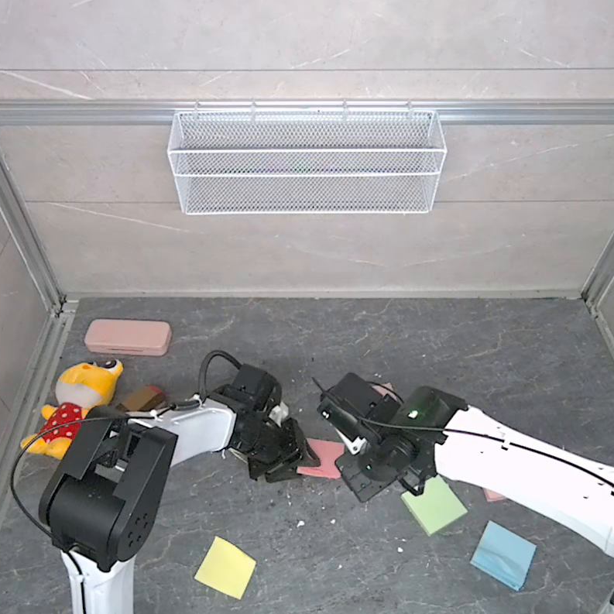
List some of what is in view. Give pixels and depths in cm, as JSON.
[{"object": "torn yellow page", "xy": [225, 567], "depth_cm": 86.7}, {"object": "pink eraser case", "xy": [148, 337], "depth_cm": 112.6}, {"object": "blue memo pad", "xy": [508, 557], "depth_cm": 86.6}]
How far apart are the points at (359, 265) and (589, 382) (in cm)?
51.2
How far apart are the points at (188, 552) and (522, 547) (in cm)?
52.2
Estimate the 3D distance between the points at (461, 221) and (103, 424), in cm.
84.3
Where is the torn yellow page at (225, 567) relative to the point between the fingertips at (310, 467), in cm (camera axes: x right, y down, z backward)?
-13.3, 13.5, 8.9
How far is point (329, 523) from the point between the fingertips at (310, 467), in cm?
9.7
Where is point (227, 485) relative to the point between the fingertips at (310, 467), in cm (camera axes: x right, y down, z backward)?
-14.1, 3.1, 0.3
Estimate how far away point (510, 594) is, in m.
0.845
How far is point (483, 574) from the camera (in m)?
0.866
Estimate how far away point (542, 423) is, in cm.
103.2
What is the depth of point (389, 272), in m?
1.231
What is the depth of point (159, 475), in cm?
52.7
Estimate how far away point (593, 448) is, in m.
1.005
